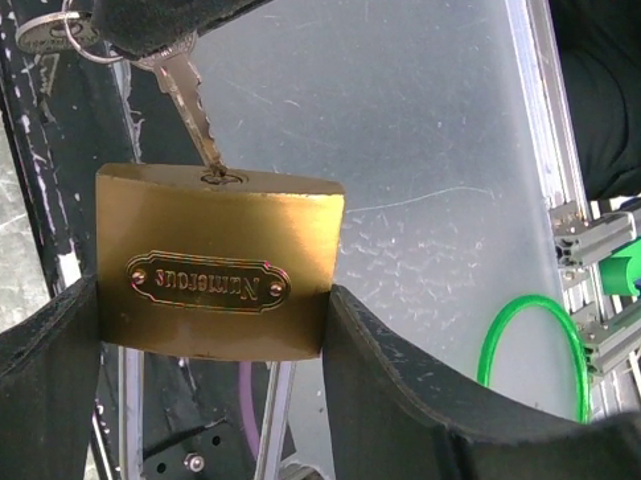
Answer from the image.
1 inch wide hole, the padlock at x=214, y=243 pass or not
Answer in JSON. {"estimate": false}
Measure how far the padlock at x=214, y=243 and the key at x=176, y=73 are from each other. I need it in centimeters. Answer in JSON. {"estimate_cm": 3.8}
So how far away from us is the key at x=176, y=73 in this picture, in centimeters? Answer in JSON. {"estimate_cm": 12.3}
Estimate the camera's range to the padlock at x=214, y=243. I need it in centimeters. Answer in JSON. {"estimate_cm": 12.9}
